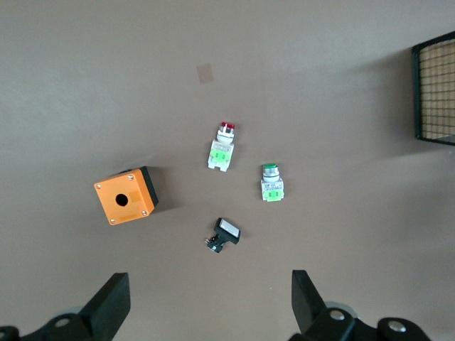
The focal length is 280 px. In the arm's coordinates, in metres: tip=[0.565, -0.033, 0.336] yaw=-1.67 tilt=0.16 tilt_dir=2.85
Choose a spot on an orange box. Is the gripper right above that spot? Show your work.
Orange box: at (126, 195)
Spot straight below the gripper: (229, 163)
Offset right in the image ≈ -0.169 m
Offset up in the image ≈ -0.041 m
Image right, in the arm's axes = (cos(yaw), sin(yaw)) = (cos(-1.67), sin(-1.67)) = (-0.099, -0.995)
Image up, in the arm's axes = (-sin(yaw), cos(yaw)) = (0.995, -0.099)
Move = offset right × image right + offset up × image up = -0.169 × (-0.099, -0.995) + (-0.041) × (0.995, -0.099) = (-0.024, 0.172) m
Goal = tip + move = (0.565, -0.033) + (-0.024, 0.172) = (0.541, 0.139) m
Distance to move = √((-0.024)² + 0.172²) = 0.174 m
Lined up (within 0.02 m)? 0.174 ≥ 0.02, so no
